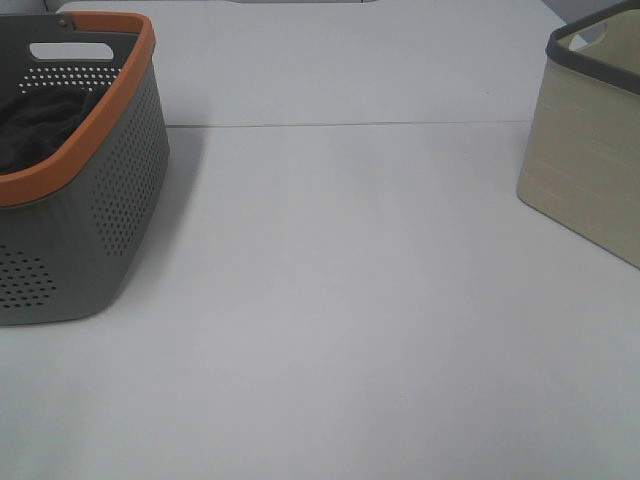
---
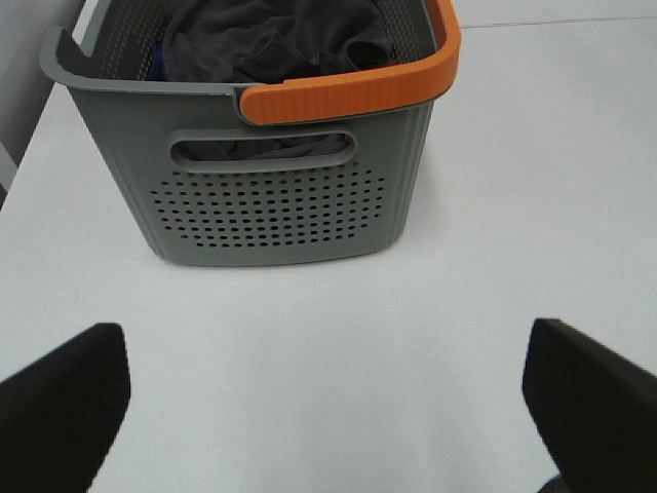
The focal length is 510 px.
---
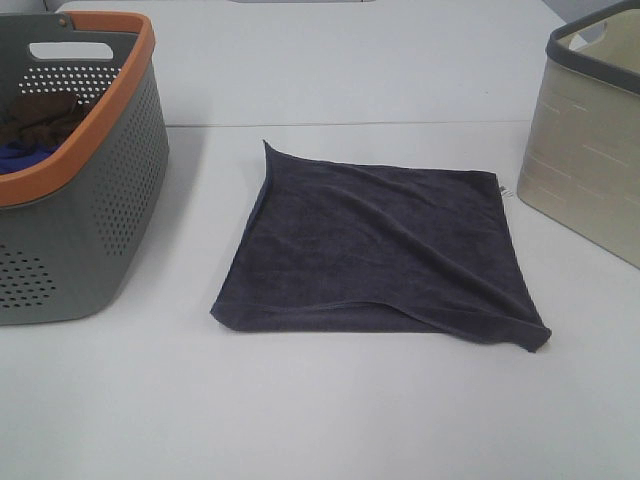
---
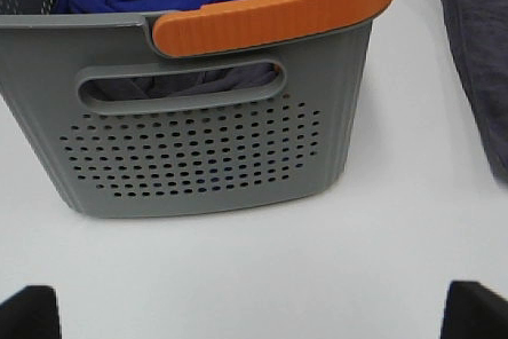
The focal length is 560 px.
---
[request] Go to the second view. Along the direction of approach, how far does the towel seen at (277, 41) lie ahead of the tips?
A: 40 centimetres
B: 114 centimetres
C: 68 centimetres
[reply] A
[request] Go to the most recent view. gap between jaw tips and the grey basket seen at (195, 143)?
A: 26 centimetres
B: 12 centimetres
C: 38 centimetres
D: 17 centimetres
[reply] A
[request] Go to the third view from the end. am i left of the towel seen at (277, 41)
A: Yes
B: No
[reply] B
